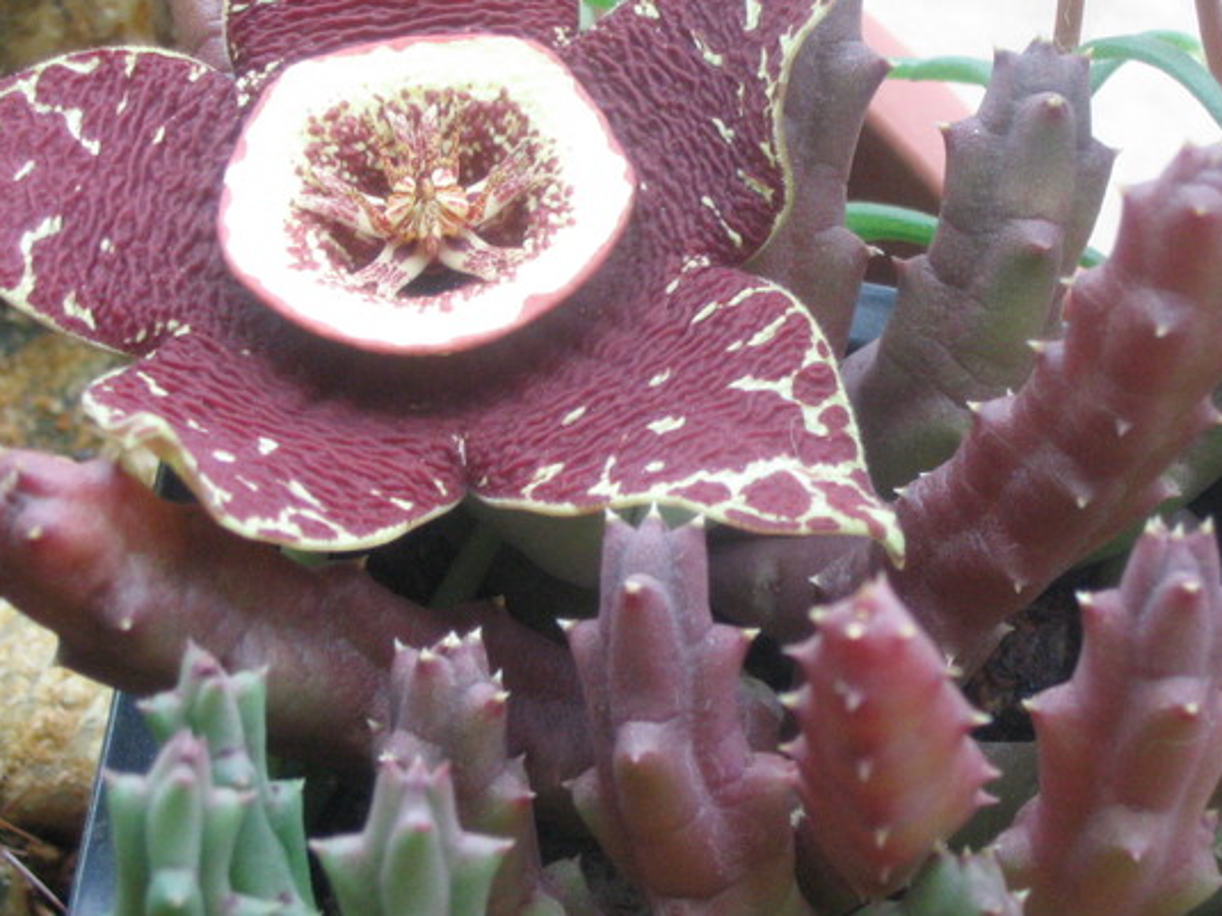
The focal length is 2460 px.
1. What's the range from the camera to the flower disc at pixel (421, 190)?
Approximately 17.8 cm
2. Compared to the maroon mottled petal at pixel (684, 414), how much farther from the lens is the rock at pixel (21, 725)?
Approximately 6.6 cm
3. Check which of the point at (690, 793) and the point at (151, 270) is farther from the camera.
The point at (151, 270)
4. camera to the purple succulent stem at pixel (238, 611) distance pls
Approximately 15.8 cm
